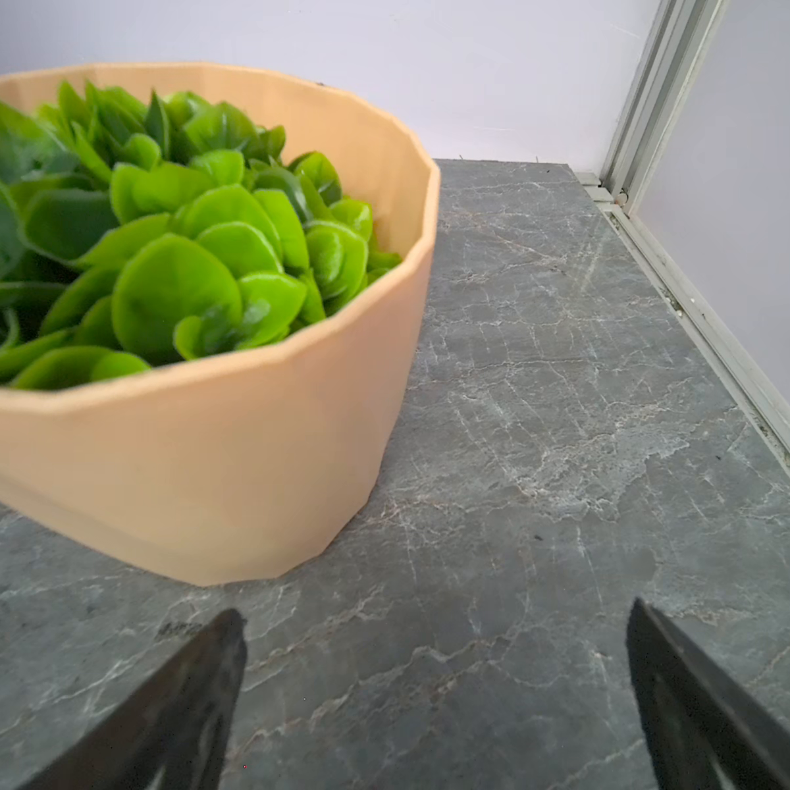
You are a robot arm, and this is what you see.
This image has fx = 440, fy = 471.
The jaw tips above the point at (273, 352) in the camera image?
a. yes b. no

b

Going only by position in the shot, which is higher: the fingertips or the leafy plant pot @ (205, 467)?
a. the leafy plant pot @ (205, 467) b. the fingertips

a

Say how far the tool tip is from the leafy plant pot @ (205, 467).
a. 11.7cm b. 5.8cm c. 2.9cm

b

